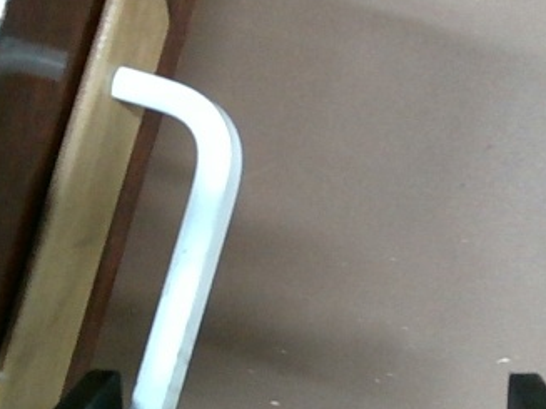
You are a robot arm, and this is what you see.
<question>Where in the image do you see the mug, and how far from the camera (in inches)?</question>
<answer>not visible</answer>
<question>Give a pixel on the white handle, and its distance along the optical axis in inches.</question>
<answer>(189, 271), 6 in</answer>
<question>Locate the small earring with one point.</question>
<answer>not in this picture</answer>
